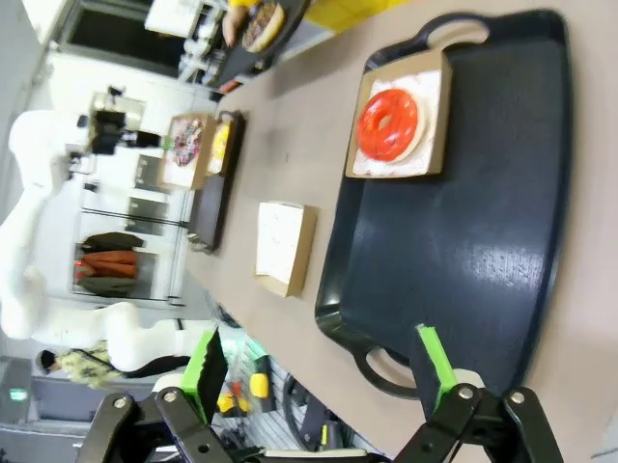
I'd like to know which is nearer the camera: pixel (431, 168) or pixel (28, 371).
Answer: pixel (431, 168)
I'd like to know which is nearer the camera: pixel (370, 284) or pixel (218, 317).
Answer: pixel (370, 284)
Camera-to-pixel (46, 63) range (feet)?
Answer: 10.0
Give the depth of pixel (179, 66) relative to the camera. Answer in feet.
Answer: 13.1
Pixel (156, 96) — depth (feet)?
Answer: 12.8
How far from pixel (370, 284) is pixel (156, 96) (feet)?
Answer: 14.6
